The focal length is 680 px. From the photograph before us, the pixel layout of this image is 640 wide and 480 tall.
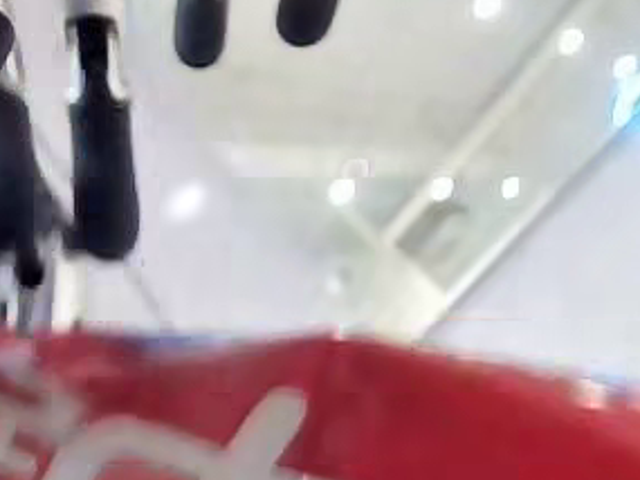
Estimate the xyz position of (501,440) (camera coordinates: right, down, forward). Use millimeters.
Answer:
(21, 23, 88)

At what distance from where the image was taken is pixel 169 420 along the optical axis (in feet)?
0.287

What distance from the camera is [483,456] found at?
0.284ft

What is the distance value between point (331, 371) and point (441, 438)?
0.049 feet

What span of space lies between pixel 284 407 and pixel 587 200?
0.485 meters

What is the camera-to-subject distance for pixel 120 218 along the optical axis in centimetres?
16.5

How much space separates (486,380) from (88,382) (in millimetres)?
52

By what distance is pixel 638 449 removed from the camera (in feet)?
0.285

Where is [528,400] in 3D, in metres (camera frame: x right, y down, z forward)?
(0.025, 0.019, 0.091)

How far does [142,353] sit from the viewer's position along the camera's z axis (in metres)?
0.094

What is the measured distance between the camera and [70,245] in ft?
0.677

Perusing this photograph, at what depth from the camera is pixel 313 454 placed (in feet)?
0.282

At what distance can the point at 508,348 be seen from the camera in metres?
0.579

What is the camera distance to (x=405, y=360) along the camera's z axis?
0.303ft

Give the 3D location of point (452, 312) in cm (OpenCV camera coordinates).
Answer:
(11.0, 5.9, 60.8)
